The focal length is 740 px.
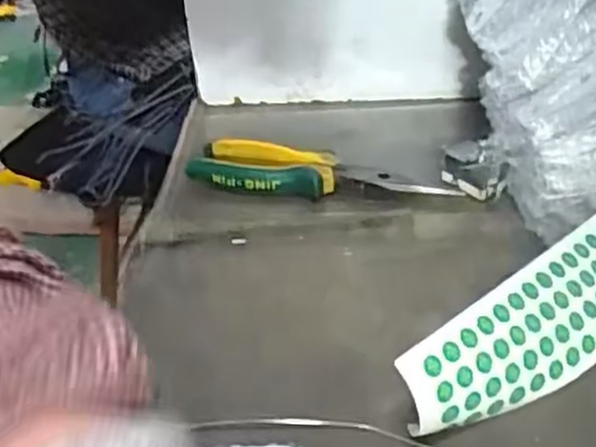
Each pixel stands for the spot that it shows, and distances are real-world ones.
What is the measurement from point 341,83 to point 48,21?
26.14 inches

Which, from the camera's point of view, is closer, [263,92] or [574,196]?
[574,196]

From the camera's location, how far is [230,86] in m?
0.68

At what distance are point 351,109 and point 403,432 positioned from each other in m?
0.34

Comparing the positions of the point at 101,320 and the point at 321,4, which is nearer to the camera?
the point at 101,320

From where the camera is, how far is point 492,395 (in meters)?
0.35

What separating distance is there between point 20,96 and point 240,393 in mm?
2459

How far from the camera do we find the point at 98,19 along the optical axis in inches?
44.68

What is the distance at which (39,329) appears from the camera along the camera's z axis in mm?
236

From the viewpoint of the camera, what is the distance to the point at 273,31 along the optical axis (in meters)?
0.63

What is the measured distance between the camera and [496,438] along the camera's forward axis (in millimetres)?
352

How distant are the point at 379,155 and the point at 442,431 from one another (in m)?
0.28

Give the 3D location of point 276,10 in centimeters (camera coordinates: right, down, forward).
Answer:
(-1.8, -18.0, 60.9)

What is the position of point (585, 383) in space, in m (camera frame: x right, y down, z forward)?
(0.145, 0.080, 0.372)

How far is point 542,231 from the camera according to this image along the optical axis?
1.540 ft

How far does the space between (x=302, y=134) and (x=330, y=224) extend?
15.1 cm

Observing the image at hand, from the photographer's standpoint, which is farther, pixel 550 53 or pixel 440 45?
pixel 440 45

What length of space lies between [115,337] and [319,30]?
43.6 cm

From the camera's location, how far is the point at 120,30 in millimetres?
1134

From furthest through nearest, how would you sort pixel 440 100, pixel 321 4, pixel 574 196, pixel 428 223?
pixel 440 100 > pixel 321 4 > pixel 428 223 > pixel 574 196

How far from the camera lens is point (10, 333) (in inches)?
9.22

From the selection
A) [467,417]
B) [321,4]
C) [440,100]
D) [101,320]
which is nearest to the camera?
[101,320]

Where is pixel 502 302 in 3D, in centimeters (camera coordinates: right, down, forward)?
(10.1, 3.9, 36.3)
